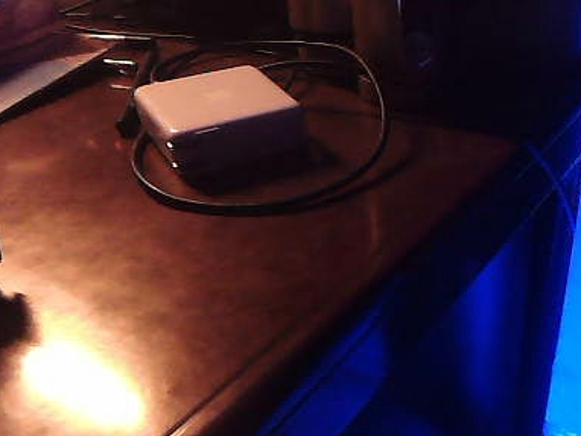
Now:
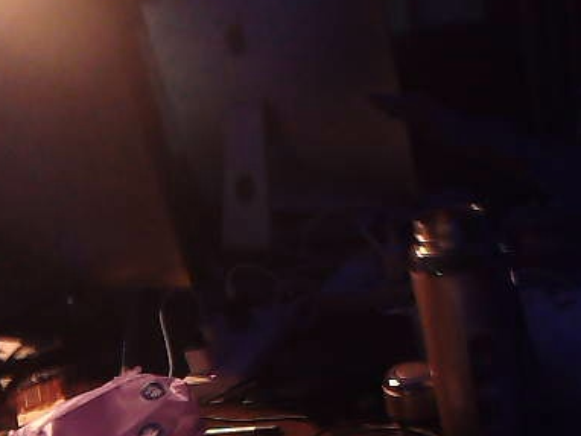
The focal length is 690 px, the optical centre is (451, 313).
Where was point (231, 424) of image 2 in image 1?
[96, 32]
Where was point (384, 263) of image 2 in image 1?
out of view
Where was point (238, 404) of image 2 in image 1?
[108, 20]
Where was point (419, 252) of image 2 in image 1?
out of view
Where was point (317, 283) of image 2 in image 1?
out of view
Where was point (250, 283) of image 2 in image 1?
out of view
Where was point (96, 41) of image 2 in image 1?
out of view
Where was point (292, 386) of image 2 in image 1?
[177, 5]
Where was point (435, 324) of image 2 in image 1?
out of view
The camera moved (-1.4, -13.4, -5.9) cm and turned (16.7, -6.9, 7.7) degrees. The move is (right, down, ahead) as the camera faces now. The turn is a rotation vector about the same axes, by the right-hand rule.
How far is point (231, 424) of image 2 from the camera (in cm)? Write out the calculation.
Same point in image 1: (96, 32)
Lens distortion: small
Without the rotation = (96, 32) rotated by (-16.7, 6.9, -7.7) degrees = (195, 293)
Parallax in y = 293 - 424 = -131 px
Pixels from centre = 293 - 313 = -20 px
Depth = (focal length · move down - pixels from centre · move ahead) / parallax = (690 · (-13.4) - (-20) · (-5.9)) / (-131) = (-9246 - 118) / (-131) = -9364 / (-131) = 71.5 cm
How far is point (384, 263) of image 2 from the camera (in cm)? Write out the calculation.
Same point in image 1: out of view, so can't triangulate
Depth ≈ 107.2 cm
